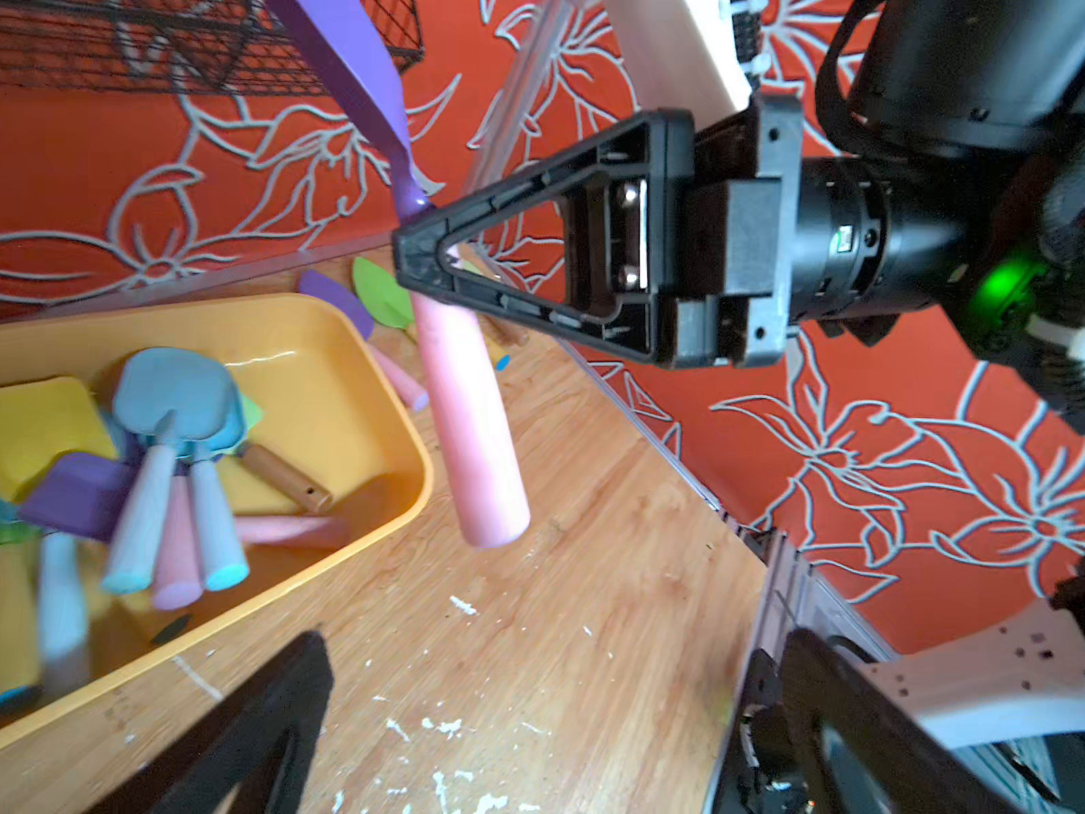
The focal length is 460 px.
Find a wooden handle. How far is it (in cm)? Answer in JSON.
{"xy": [310, 496], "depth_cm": 39.2}
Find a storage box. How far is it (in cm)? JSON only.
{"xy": [293, 351], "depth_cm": 46.5}
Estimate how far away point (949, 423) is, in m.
0.56
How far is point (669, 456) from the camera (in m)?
0.73
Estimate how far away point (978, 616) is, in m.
0.61
